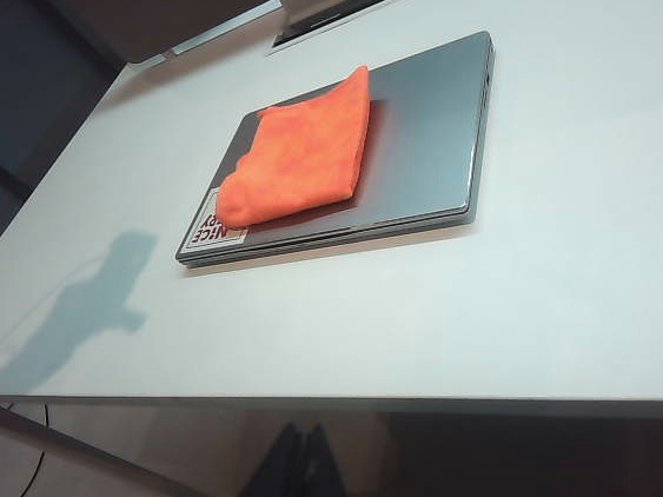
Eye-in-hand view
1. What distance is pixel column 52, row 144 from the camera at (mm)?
The camera is 3146 millimeters from pixel column 52, row 144.
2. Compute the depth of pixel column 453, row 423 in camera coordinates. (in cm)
Depth: 116.6 centimeters.
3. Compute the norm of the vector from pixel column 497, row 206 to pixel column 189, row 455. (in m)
It's about 1.379 meters.
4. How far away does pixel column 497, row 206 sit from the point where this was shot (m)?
Looks like 0.399 meters.
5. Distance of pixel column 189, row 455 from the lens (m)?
1.524 meters from the camera.
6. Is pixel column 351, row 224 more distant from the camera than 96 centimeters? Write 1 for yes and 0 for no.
0
